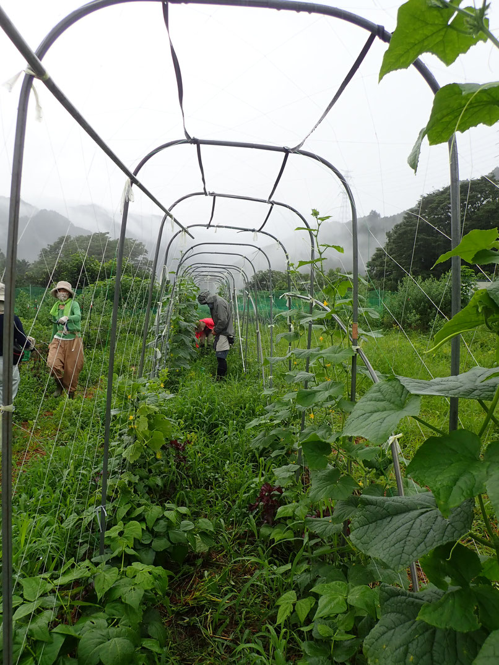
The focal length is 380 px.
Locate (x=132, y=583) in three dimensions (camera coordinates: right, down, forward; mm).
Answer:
(-476, 1026, 1545)

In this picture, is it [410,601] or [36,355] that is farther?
[36,355]

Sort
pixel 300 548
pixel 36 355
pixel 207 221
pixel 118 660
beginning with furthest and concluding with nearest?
pixel 207 221 > pixel 36 355 > pixel 300 548 > pixel 118 660

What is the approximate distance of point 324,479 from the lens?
154cm

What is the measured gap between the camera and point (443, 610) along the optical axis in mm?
665

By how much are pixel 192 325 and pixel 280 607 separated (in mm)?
4983

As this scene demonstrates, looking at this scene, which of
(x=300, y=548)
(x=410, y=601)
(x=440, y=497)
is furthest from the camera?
(x=300, y=548)

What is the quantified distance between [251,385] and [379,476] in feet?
12.6

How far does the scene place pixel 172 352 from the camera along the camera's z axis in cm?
584

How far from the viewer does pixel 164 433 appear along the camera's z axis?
7.82 feet

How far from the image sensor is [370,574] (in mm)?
1455

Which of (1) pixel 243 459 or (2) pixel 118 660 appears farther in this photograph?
(1) pixel 243 459

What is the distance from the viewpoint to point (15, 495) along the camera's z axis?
2.63 metres

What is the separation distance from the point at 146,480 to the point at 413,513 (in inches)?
79.8

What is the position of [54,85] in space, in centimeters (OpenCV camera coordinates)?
(-55, -70, 106)

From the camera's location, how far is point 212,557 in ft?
7.62

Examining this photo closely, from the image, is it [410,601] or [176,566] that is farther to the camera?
[176,566]

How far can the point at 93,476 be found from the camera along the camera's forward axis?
2750 mm

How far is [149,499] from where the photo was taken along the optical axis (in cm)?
234

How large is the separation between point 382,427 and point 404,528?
228 mm

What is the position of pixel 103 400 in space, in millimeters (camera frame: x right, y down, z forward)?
(-1527, 713, 3965)

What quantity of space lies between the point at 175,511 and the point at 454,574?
1727 mm

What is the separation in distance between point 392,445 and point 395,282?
736 centimetres
